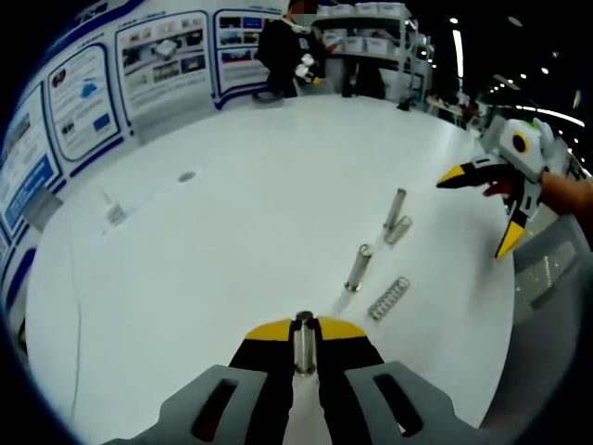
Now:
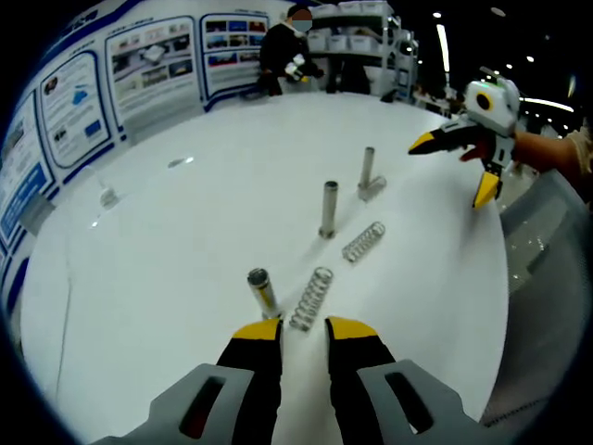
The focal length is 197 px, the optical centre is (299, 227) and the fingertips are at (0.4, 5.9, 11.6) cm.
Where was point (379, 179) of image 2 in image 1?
[404, 219]
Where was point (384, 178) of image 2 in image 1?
[409, 217]
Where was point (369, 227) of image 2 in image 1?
[394, 283]
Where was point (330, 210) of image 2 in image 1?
[359, 269]
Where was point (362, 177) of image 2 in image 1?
[389, 218]
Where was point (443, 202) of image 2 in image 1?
[464, 245]
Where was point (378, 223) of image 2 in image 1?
[403, 279]
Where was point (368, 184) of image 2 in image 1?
[393, 226]
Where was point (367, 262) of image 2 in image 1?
[391, 316]
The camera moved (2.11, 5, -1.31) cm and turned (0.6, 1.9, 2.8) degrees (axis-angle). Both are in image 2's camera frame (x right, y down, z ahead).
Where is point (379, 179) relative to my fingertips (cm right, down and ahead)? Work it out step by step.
Same point in image 1: (404, 219)
Lens distortion: too large to triangulate
Depth by eye: about 26.0 cm
Right of the camera: about 11.4 cm
Down from the camera: about -6.8 cm
Offset = (right, down, depth) - fingertips = (11.4, -6.8, 26.0) - (0.4, 5.9, 11.6) = (11.0, -12.7, 14.4) cm
Between the fingers? no
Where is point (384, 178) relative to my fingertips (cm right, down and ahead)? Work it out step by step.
Same point in image 1: (409, 217)
Lens distortion: too large to triangulate
Depth by eye: about 25.3 cm
Right of the camera: about 11.8 cm
Down from the camera: about -6.8 cm
Offset = (right, down, depth) - fingertips = (11.8, -6.8, 25.3) - (0.4, 5.9, 11.6) = (11.4, -12.7, 13.7) cm
Between the fingers? no
